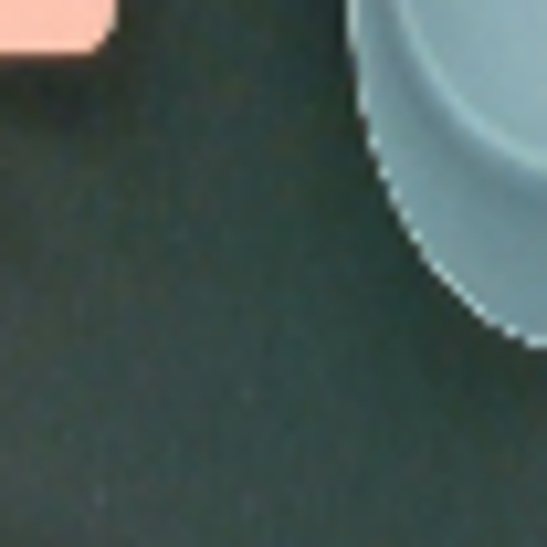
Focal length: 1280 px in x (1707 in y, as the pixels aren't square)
I'd like the distance from the camera to the surface at (205, 47). [m] Approximately 0.343 meters.
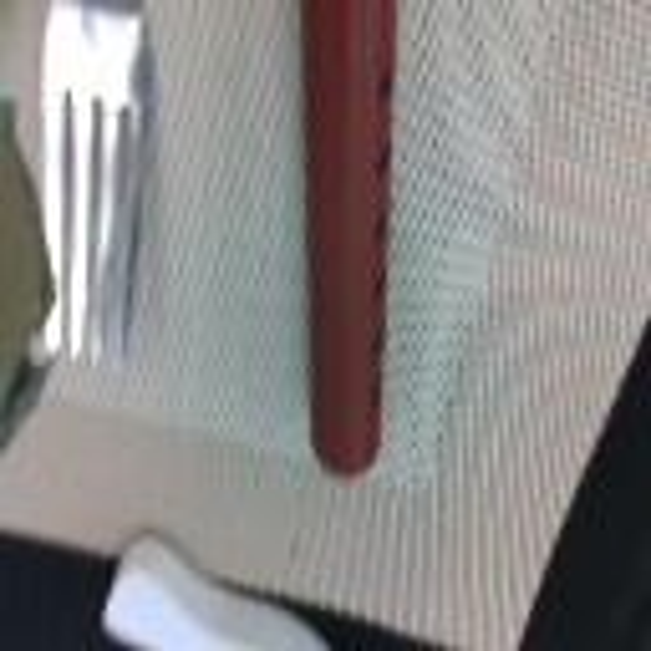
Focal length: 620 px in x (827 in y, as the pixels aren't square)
I'd like the distance from the camera to the brown sausage located at (348, 231). [m] Approximately 0.148 meters.
